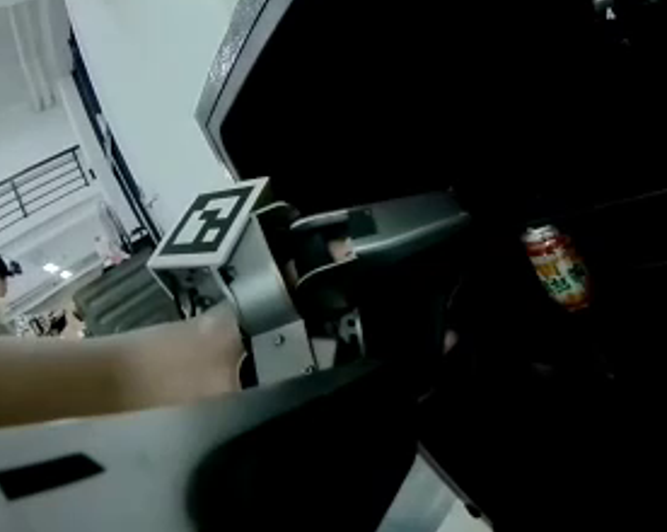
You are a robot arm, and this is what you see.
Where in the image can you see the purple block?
Purple block not visible.
